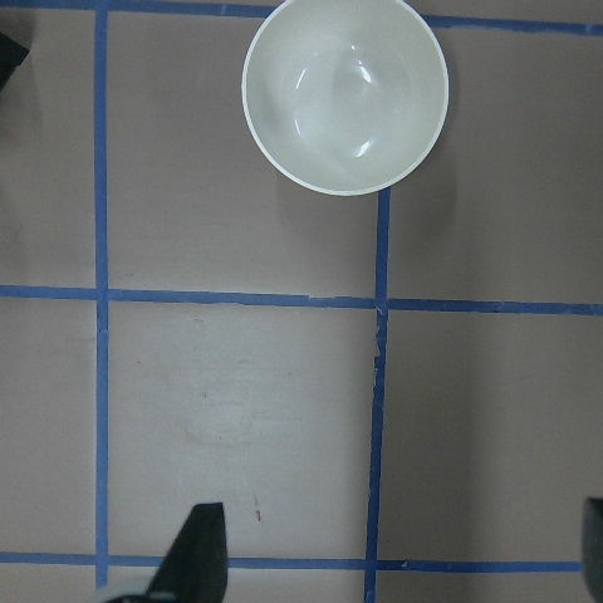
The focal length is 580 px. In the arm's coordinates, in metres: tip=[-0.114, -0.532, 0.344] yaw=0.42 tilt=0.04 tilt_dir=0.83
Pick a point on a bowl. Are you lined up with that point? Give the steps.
Bowl: pixel (347, 81)
Where the gripper would land: (355, 333)
Offset right in the picture ≈ -0.005 m
Offset up in the picture ≈ 0.214 m
Picture right, in the arm's axes = (cos(yaw), sin(yaw)) = (cos(0.42), sin(0.42)) = (0.913, 0.408)
Picture up, in the arm's axes = (-sin(yaw), cos(yaw)) = (-0.408, 0.913)
Move = offset right * picture right + offset up * picture up = -0.005 * (0.913, 0.408) + 0.214 * (-0.408, 0.913) = (-0.092, 0.193) m
Goal = tip + move = (-0.114, -0.532) + (-0.092, 0.193) = (-0.206, -0.339) m
Length of the move = sqrt((-0.092)^2 + 0.193^2) = 0.214 m
Lined up (within 0.02 m)? 0.214 >= 0.02, so no
